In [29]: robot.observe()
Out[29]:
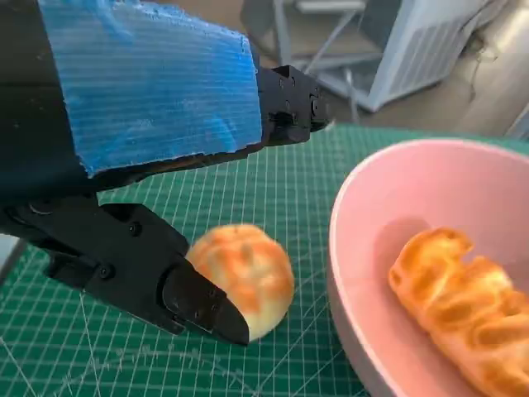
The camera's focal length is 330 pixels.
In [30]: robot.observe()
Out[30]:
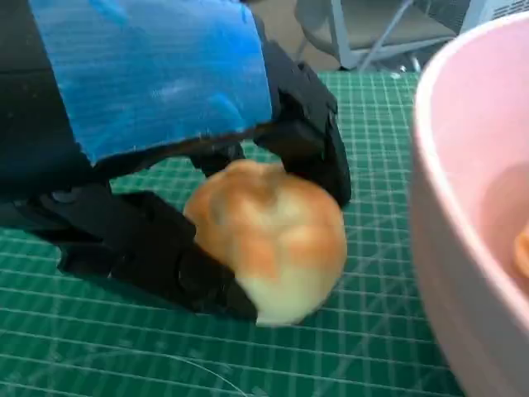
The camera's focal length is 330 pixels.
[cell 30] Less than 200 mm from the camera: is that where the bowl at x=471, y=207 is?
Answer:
Yes.
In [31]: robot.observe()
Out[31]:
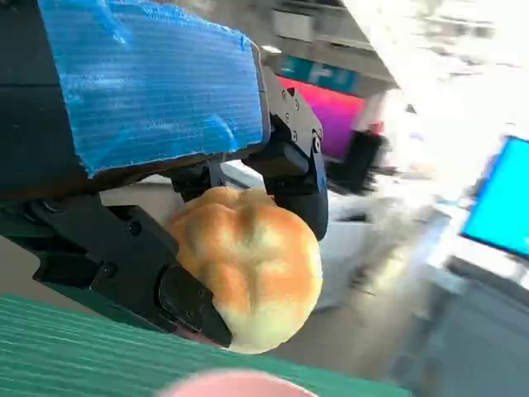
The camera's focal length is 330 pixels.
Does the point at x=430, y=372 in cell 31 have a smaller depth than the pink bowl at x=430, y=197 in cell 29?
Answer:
No.
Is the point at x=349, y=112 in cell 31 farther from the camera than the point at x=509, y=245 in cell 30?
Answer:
Yes.
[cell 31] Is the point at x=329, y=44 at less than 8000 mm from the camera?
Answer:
Yes.
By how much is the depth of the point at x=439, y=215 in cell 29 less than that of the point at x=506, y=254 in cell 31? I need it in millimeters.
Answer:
805 mm.
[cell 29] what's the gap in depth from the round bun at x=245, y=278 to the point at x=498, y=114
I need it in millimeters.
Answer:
1357 mm.
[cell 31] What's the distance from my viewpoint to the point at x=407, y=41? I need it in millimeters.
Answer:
4318 mm.
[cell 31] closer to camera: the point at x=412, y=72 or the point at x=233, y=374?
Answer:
The point at x=233, y=374.
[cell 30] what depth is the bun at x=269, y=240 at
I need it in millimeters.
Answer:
116 mm.
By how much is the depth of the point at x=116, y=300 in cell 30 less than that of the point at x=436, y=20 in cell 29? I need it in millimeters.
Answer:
1144 mm.
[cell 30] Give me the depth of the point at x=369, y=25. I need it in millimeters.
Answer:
989 mm.
